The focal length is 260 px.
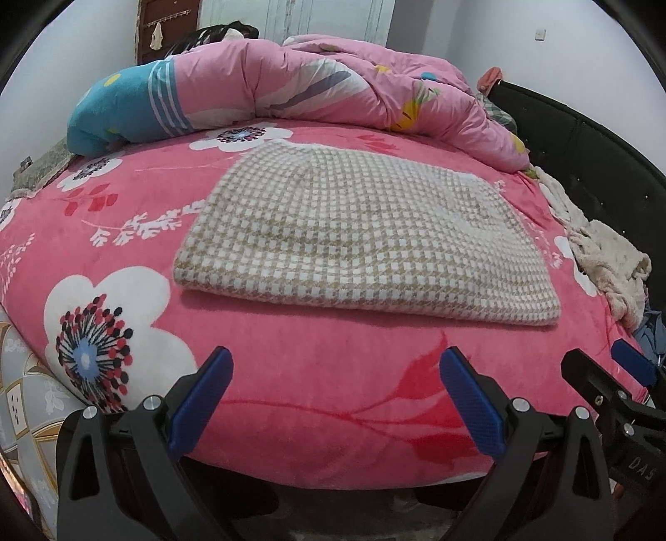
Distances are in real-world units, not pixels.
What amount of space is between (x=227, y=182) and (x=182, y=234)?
83 mm

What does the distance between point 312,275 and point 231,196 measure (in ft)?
0.427

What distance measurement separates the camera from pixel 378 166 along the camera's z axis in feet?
1.065

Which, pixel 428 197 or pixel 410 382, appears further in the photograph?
pixel 428 197

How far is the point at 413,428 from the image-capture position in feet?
0.569

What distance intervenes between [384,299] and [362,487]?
0.169 m

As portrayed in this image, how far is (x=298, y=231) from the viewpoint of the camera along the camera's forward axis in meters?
0.246

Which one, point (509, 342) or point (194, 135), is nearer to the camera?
point (509, 342)

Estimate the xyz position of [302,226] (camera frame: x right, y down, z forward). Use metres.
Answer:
(-0.030, -0.054, 0.249)

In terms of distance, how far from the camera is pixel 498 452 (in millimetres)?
54

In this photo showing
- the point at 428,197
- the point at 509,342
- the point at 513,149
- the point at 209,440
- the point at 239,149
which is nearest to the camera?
the point at 209,440

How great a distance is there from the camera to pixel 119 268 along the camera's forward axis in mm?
213

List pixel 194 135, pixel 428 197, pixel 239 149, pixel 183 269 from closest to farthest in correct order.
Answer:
pixel 183 269 → pixel 428 197 → pixel 239 149 → pixel 194 135

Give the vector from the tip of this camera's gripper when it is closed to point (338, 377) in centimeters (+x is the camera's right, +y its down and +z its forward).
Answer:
(0.5, 4.1, 6.1)

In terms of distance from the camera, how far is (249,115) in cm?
60.6

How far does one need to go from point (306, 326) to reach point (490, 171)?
735 millimetres

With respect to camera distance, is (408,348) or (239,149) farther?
(239,149)

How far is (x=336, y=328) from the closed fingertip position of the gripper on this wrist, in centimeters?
8.5

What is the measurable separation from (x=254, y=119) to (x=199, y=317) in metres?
0.684

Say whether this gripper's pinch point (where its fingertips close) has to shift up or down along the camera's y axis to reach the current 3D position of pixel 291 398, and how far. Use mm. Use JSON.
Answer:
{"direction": "down", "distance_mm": 54}

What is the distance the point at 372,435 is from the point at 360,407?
0.083 feet

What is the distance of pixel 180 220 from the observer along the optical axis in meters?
0.281

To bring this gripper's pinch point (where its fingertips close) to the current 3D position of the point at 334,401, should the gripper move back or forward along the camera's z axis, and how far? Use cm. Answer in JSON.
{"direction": "forward", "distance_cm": 4.9}

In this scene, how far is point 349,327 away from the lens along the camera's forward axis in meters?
0.218

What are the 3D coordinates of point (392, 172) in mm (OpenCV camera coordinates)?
(79, -145, 315)

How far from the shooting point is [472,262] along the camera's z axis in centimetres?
24.1

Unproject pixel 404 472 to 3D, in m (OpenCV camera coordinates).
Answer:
(0.061, 0.162, 0.166)
